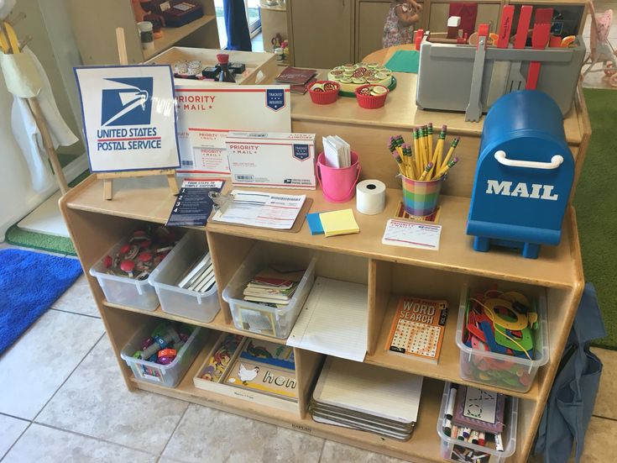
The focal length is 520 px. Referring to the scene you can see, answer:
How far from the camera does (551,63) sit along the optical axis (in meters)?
1.27

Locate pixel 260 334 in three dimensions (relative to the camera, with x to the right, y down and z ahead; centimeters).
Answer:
(-15, 32, 159)

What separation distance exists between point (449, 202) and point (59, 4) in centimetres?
237

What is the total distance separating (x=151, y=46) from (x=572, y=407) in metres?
2.76

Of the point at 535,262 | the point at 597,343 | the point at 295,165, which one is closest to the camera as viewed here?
the point at 535,262

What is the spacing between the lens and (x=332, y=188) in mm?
1445

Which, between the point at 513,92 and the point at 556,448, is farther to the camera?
the point at 556,448

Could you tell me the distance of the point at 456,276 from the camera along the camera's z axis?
1647 millimetres

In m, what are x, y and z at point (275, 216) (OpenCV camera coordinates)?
(-0.09, -0.04, 1.41)

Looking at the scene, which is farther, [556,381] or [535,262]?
[556,381]

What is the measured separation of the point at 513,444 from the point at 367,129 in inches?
39.6

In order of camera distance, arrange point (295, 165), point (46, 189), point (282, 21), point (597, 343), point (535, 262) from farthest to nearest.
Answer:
point (282, 21)
point (46, 189)
point (597, 343)
point (295, 165)
point (535, 262)

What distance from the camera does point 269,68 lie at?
1.76 meters

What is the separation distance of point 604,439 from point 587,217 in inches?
52.8

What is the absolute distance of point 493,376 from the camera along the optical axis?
4.53 ft

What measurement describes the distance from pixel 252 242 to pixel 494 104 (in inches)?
33.9

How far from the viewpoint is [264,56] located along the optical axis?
70.2 inches

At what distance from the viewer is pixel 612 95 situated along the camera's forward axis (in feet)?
13.3

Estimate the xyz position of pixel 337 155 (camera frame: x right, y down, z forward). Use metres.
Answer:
(0.08, -0.20, 1.39)

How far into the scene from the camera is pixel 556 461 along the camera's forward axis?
156 cm

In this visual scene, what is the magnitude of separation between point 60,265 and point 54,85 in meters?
1.21

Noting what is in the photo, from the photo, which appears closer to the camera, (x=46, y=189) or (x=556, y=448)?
(x=556, y=448)

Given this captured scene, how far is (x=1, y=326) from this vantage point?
89.2 inches
